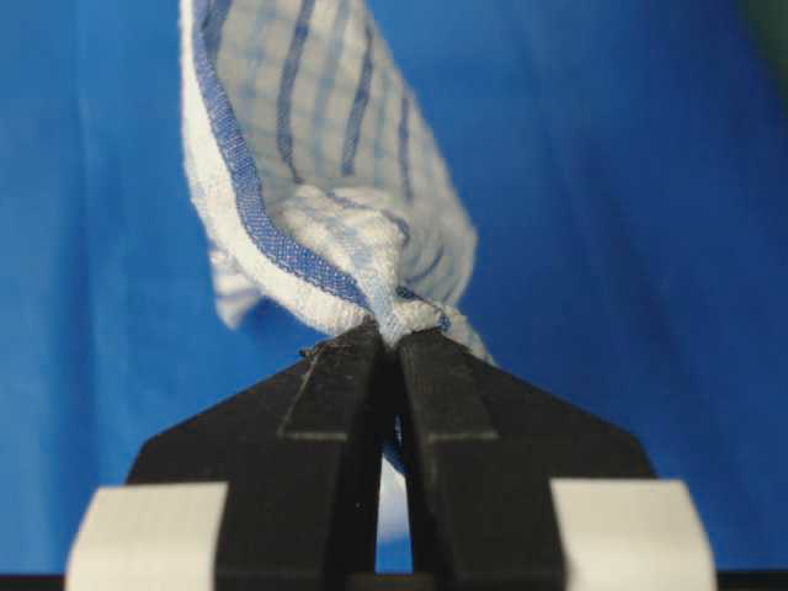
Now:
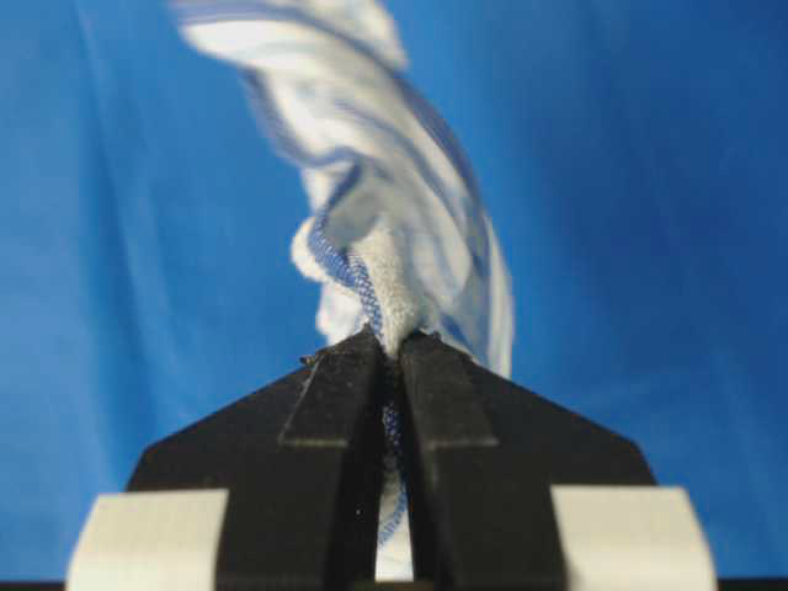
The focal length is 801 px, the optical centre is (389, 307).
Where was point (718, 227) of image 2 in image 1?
[658, 345]
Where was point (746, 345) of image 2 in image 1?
[683, 458]
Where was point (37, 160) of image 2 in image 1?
[21, 235]
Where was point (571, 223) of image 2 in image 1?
[522, 331]
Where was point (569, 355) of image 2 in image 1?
hidden
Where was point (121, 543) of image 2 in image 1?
on the gripper
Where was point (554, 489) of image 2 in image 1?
on the gripper
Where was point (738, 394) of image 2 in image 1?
hidden
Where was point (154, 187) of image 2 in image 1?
[129, 269]
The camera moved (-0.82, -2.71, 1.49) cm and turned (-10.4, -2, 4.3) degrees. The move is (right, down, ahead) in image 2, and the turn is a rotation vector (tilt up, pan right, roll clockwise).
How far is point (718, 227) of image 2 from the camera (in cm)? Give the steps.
Same point in image 1: (658, 345)
Lens distortion: small
With the camera's turn undone = (658, 345) rotated by (10.4, 2, -4.3) degrees = (689, 177)
Parallax in y = 177 - 227 = -50 px
Pixels from centre = 177 - 307 = -130 px
Depth = (focal length × move down - pixels from centre × move ahead) / parallax = (801 × (-2.71) - (-130) × 1.49) / (-50) = (-2170.71 - (-193.7)) / (-50) = -1977.01 / (-50) = 39.5 cm
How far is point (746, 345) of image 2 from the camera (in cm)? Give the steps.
Same point in image 1: (683, 458)
Lens distortion: small
With the camera's turn undone = (683, 458) rotated by (10.4, 2, -4.3) degrees = (716, 289)
Parallax in y = 289 - 345 = -56 px
Pixels from centre = 289 - 307 = -18 px
Depth = (focal length × move down - pixels from centre × move ahead) / parallax = (801 × (-2.71) - (-18) × 1.49) / (-56) = (-2170.71 - (-26.82)) / (-56) = -2143.89 / (-56) = 38.3 cm
